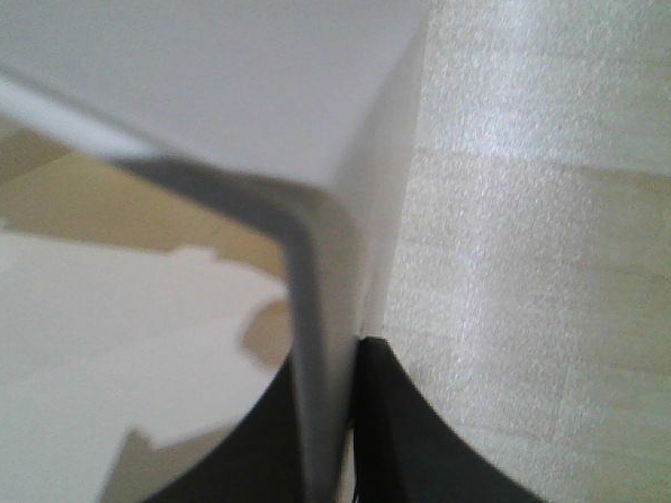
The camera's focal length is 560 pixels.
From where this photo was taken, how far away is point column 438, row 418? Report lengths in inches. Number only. 3.4
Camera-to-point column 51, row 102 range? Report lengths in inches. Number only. 2.1
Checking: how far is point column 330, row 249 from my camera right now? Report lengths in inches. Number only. 2.5
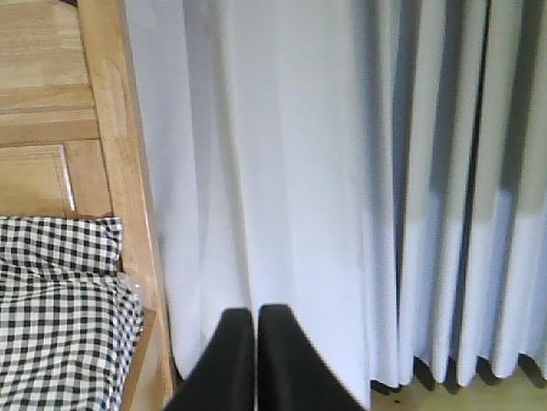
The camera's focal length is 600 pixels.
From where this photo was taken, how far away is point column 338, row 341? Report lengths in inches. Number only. 47.4
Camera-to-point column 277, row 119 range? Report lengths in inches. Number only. 43.1
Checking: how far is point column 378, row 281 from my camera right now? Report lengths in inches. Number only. 51.9
